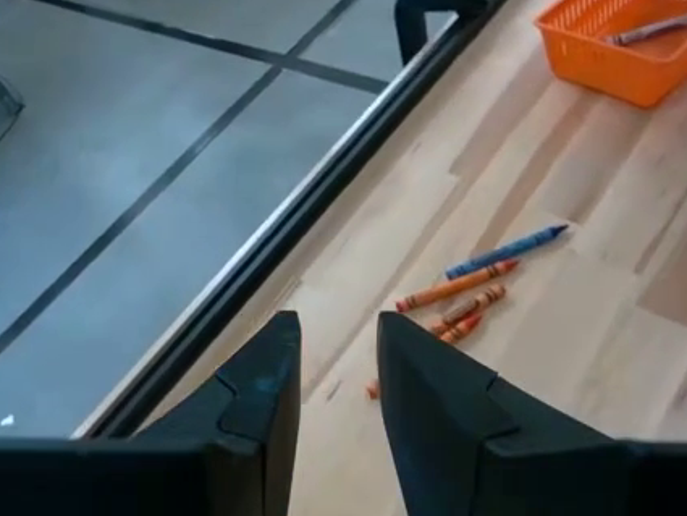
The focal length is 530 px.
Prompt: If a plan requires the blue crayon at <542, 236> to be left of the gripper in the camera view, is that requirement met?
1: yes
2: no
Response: 2

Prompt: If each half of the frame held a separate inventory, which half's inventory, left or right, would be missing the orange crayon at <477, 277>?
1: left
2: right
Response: 1

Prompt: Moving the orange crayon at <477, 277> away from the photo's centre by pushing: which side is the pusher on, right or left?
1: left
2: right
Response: 1

